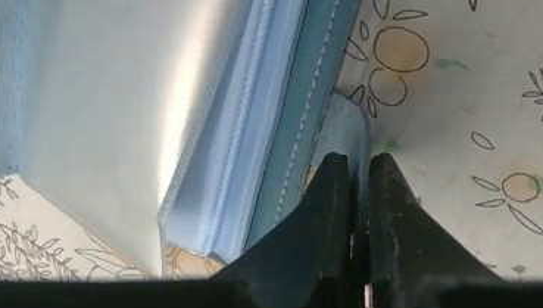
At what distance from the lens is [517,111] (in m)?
0.14

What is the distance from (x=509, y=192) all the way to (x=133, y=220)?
96 mm

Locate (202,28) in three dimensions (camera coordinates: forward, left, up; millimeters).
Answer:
(141, 15, 27)

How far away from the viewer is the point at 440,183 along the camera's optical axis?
0.15 meters

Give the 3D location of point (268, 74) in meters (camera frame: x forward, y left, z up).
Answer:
(0.144, 0.000, 0.018)

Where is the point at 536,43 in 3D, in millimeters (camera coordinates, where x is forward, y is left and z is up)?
(127, -56, 23)

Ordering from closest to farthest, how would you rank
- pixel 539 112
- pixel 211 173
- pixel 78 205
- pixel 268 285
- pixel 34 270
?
1. pixel 268 285
2. pixel 539 112
3. pixel 211 173
4. pixel 78 205
5. pixel 34 270

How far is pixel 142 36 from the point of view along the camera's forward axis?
148mm

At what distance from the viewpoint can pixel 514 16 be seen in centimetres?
12.7

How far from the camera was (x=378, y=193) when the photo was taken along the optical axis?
0.373 feet

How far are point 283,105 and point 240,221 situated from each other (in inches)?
1.36

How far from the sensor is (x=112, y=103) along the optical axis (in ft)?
0.53

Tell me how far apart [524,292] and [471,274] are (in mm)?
46

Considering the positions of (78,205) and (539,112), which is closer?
(539,112)

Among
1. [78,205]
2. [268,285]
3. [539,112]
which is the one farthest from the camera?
[78,205]

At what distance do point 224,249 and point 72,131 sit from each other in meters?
0.05

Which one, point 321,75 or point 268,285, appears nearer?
point 268,285

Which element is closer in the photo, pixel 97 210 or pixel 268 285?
pixel 268 285

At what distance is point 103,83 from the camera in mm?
159

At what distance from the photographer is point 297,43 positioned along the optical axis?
14.1 centimetres

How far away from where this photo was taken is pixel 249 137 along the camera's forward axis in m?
0.15

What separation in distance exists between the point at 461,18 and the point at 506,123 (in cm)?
2.6

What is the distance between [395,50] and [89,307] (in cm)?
11.6
